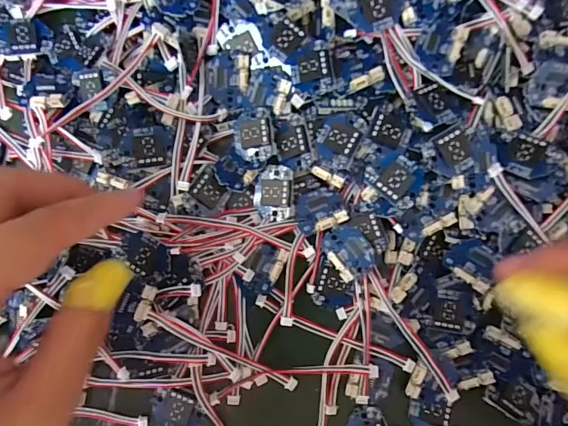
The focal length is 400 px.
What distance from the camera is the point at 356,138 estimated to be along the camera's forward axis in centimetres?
20.5

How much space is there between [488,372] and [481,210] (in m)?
0.086

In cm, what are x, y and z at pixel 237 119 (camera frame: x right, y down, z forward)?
(-2.6, -5.2, 22.3)

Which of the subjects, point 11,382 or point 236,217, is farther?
point 236,217

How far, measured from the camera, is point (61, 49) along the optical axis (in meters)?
0.237

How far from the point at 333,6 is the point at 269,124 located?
0.068 metres

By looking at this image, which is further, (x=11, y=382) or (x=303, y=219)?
(x=303, y=219)

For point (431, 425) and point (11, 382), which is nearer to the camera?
point (11, 382)

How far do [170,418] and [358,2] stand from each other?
233mm

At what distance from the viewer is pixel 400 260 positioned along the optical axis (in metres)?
0.215

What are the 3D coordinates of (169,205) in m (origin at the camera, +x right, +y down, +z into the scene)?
(-0.061, -0.004, 0.216)

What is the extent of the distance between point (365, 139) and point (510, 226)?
0.278ft

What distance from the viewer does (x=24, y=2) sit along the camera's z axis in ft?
0.775

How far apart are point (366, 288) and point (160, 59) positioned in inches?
6.56

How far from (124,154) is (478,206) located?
183 millimetres

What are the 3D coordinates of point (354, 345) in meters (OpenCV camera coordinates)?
(0.038, 0.072, 0.217)

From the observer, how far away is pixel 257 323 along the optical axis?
21.9cm

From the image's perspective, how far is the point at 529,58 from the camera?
0.207 m

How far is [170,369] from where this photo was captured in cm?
21.0

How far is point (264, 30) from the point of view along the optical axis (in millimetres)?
213

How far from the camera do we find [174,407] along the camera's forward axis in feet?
0.680
